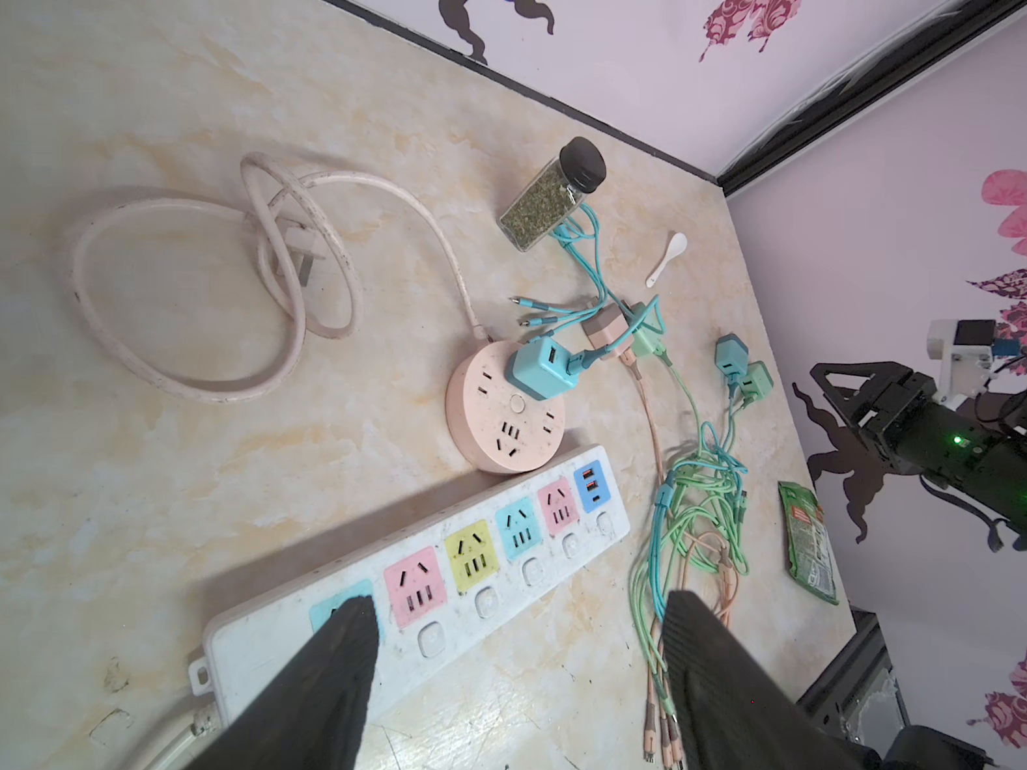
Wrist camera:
If this photo were flipped top to bottom, would the power strip at (469, 565) appear to the right or left of the white spoon at (677, 245)? Answer: Left
If the white spoon at (677, 245) were exchanged with the power strip at (469, 565), would the white spoon at (677, 245) have to travel rightward in the camera's view? Answer: No
Suppose the arm on whichever side of the frame is closer handles the plug at (755, 386). Is that the right-side arm? Answer: Yes
A shout from the camera bounces off each object. Which of the plug at (755, 386) or the power strip at (469, 565) sends its echo back quicker? Answer: The power strip
If a robot misplaced the spice jar at (573, 174) onto the plug at (755, 386)'s location, which direction in the image fixes it, left or right? Answer: Left
